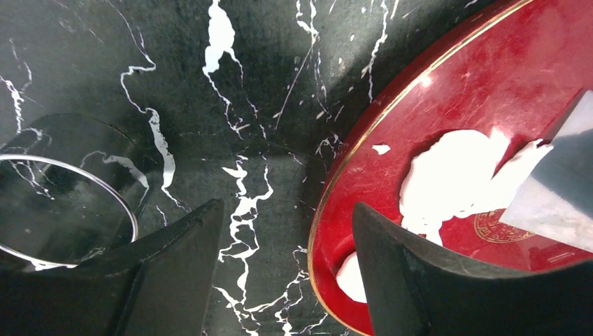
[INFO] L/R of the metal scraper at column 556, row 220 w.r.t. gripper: Right.
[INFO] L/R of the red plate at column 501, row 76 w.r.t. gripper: Right.
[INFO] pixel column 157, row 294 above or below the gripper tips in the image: Below.
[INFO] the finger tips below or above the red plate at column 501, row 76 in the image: Below.
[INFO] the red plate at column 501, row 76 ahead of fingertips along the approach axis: 4.3 cm.
